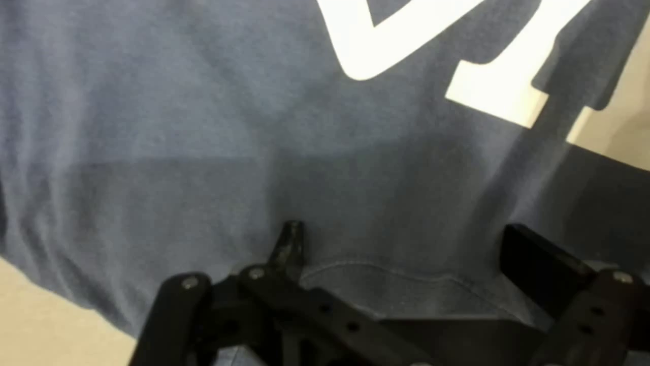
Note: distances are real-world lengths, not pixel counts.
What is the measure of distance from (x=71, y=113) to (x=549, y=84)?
17.9cm

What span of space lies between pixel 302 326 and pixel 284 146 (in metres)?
0.073

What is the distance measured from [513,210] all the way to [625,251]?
4.7 cm

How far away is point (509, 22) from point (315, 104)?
7.3cm

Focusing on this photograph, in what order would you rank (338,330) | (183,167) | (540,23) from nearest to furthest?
(338,330) → (540,23) → (183,167)

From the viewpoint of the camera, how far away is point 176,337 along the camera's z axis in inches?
3.43

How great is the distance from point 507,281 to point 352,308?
9.3 cm

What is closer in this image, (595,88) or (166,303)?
(166,303)

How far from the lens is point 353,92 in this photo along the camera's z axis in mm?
138

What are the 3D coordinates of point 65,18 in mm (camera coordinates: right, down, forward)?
(-94, -60, 135)

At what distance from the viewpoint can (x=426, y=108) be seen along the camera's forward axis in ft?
0.457

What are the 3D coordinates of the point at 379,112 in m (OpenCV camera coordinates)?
(0.020, -0.027, 0.140)

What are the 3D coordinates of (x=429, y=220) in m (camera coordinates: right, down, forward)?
(0.042, 0.015, 0.149)

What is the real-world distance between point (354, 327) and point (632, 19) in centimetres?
13.2

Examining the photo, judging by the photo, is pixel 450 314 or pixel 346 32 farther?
pixel 450 314

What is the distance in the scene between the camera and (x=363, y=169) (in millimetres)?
147

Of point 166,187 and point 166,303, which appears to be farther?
point 166,187

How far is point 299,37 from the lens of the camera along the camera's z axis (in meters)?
0.134

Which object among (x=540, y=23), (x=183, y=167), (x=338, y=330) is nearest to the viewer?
(x=338, y=330)

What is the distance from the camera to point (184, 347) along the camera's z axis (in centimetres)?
8.5

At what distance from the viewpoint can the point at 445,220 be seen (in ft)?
0.487

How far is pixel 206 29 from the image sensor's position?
134 mm

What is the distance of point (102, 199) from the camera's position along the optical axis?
0.507ft
